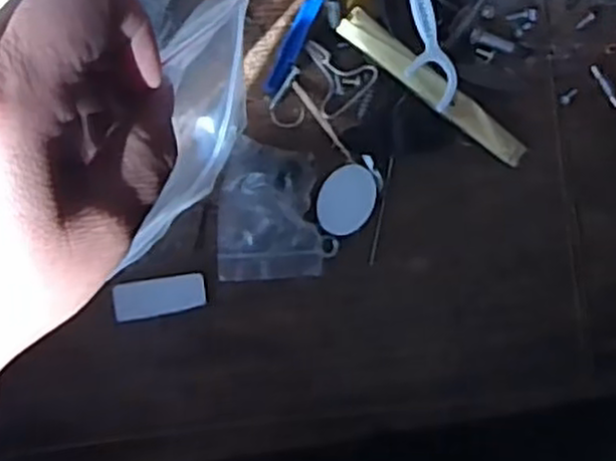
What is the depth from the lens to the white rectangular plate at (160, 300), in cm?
29.4
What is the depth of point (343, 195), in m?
0.297
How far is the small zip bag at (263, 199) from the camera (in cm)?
29.5
